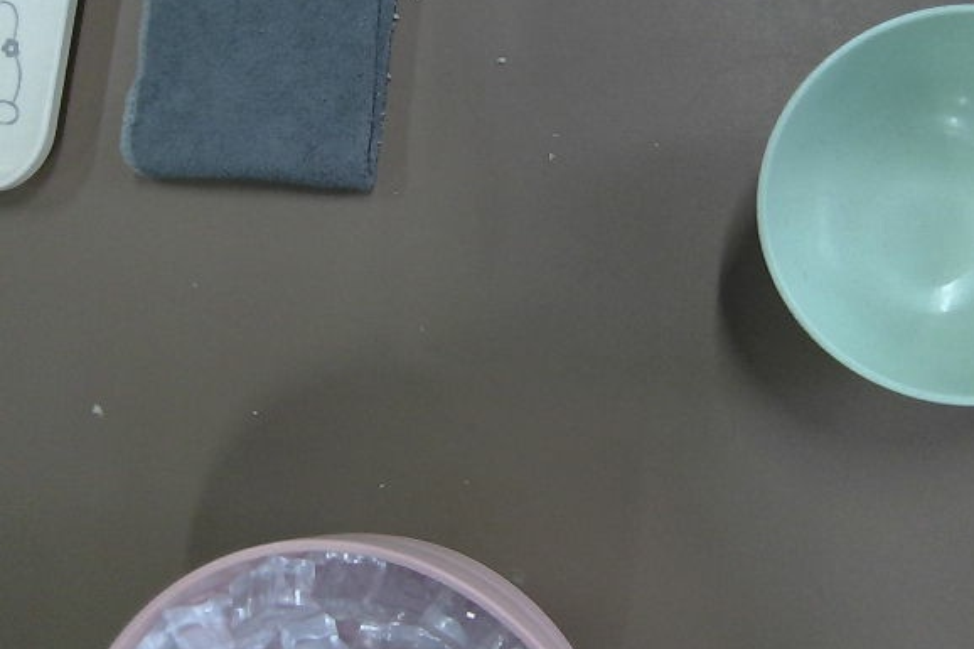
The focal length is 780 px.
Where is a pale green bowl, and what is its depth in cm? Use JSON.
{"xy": [919, 191], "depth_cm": 31.1}
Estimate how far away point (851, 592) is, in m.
0.313
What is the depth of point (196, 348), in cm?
37.2
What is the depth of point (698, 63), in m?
0.337
